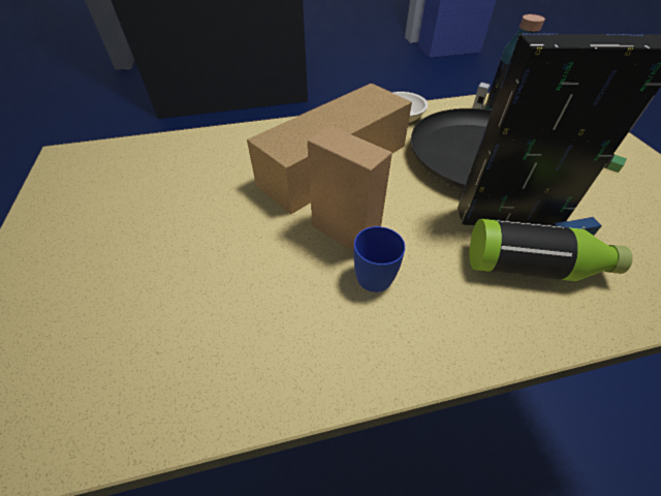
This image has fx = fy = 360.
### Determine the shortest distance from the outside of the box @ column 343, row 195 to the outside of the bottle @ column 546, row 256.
Around 10.6 cm.

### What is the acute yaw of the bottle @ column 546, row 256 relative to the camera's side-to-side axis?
Around 9°.

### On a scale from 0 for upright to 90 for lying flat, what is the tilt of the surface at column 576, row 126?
Around 0°.

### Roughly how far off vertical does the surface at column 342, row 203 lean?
Around 0°.

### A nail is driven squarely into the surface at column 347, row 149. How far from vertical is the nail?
Around 0°.

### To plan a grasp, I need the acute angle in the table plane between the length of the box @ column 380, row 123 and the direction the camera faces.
Around 47°.

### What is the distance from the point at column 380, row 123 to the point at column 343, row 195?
Around 17.2 cm.

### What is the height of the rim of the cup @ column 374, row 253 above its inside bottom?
Around 5.1 cm.

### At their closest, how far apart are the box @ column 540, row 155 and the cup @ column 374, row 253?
Around 11.8 cm.

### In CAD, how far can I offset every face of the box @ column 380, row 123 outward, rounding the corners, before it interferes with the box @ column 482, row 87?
Around 16.7 cm.

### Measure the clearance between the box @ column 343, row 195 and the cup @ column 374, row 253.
Around 0.7 cm.

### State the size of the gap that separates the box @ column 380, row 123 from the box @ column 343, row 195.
Around 2.9 cm.

